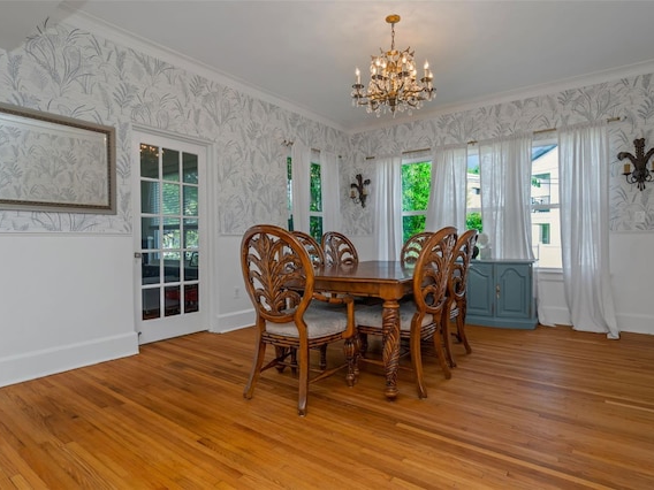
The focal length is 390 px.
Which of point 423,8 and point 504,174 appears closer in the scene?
point 423,8

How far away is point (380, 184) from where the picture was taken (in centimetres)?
548

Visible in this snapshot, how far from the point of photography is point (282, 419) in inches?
79.0

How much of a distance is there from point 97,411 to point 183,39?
2932 millimetres

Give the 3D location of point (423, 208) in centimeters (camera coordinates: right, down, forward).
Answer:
(133, -50, 532)

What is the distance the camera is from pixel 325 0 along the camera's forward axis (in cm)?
275

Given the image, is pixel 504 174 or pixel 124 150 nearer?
pixel 124 150

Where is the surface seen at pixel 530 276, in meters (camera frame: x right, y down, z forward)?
(2.13, 0.33, 4.02)

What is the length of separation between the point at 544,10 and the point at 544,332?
2866mm

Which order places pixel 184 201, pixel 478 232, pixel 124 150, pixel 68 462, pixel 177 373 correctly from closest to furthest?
pixel 68 462, pixel 177 373, pixel 124 150, pixel 184 201, pixel 478 232

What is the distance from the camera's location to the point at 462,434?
1806mm

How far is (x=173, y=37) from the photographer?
3.31 m

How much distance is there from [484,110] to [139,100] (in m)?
3.80

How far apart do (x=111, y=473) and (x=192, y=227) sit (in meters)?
2.71

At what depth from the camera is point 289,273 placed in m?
2.09

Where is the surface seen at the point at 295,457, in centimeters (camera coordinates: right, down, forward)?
(-13, 90, 165)

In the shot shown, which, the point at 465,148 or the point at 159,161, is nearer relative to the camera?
the point at 159,161

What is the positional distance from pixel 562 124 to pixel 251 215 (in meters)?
3.57

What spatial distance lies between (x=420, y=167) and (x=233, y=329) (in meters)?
3.27

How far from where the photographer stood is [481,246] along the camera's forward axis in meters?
4.56

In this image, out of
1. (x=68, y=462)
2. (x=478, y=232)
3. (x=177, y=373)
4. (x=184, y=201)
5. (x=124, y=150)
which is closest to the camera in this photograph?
(x=68, y=462)

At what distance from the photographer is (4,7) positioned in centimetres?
222

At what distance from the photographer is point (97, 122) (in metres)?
3.11
